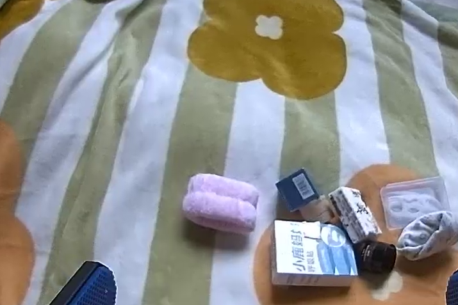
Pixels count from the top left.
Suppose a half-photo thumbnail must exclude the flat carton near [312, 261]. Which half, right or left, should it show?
Left.

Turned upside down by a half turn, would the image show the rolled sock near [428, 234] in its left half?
Yes.

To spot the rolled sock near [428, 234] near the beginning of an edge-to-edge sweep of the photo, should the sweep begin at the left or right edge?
Right.

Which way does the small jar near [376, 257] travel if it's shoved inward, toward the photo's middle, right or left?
Left.

